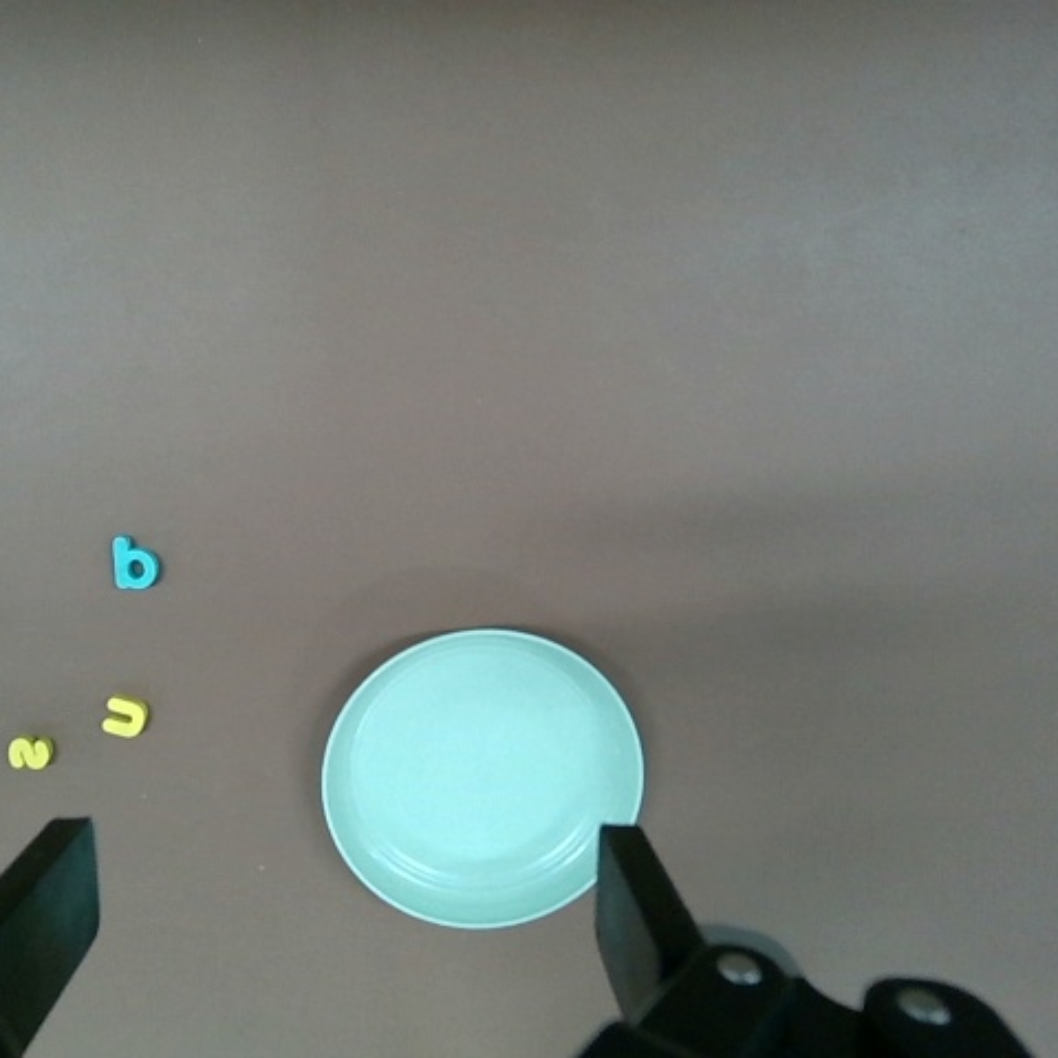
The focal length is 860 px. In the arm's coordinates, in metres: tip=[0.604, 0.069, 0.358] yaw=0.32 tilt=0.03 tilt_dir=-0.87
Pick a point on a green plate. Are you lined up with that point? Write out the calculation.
Green plate: pixel (483, 779)
Where the gripper would land: (379, 544)
Gap right in the picture ≈ 0.064 m
Gap up in the picture ≈ -0.154 m
Picture right, in the arm's axes = (cos(yaw), sin(yaw)) = (cos(0.32), sin(0.32)) = (0.949, 0.315)
Picture up, in the arm's axes = (-sin(yaw), cos(yaw)) = (-0.315, 0.949)
Move = gap right * picture right + gap up * picture up = 0.064 * (0.949, 0.315) + (-0.154) * (-0.315, 0.949) = (0.109, -0.126) m
New position = tip + move = (0.604, 0.069) + (0.109, -0.126) = (0.713, -0.057) m
Distance to move = sqrt(0.109^2 + (-0.126)^2) = 0.167 m
Lined up (within 0.02 m)? 0.167 >= 0.02, so no
